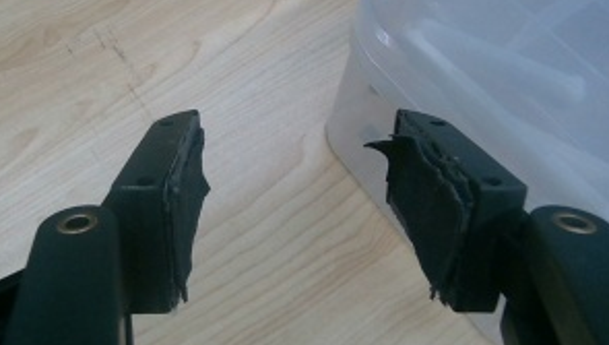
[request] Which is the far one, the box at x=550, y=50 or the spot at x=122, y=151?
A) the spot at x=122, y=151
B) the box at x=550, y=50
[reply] A) the spot at x=122, y=151
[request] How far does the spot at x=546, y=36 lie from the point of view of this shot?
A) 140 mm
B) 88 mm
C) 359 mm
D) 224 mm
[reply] A) 140 mm
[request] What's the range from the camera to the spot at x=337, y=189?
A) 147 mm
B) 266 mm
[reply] B) 266 mm
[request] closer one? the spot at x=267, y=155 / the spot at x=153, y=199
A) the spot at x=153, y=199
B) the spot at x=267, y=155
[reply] A) the spot at x=153, y=199
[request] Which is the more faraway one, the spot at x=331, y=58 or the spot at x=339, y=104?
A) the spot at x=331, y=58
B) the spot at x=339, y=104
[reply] A) the spot at x=331, y=58
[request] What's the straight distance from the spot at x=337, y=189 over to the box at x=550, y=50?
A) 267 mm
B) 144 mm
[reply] B) 144 mm
